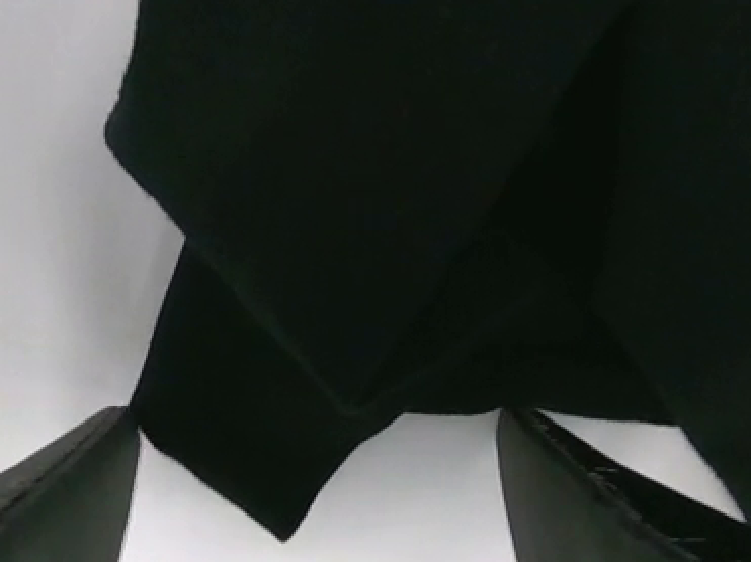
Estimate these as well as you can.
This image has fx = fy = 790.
### Going 0.9 centimetres along the direction the fingers point: short of the black cloth at pixel (583, 130) still?
Yes

### Is the black cloth at pixel (583, 130) located on the left relative to the gripper in this image?
No

